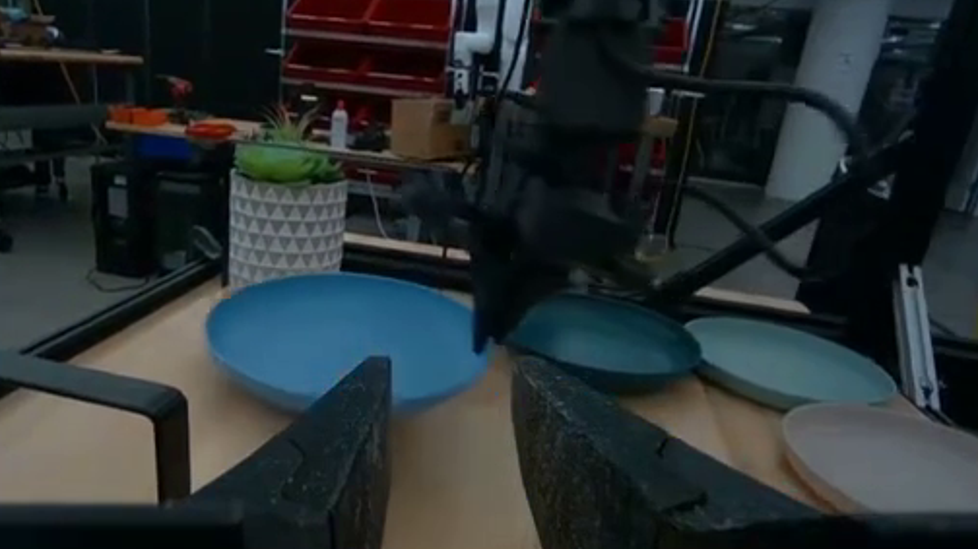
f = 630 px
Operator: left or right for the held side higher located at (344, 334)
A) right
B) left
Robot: B
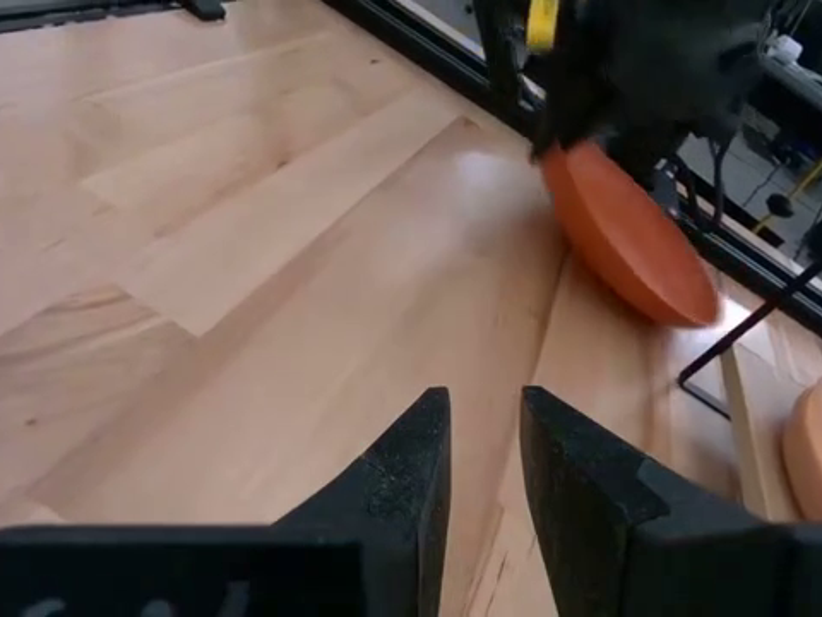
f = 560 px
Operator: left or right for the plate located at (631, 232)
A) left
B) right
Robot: B
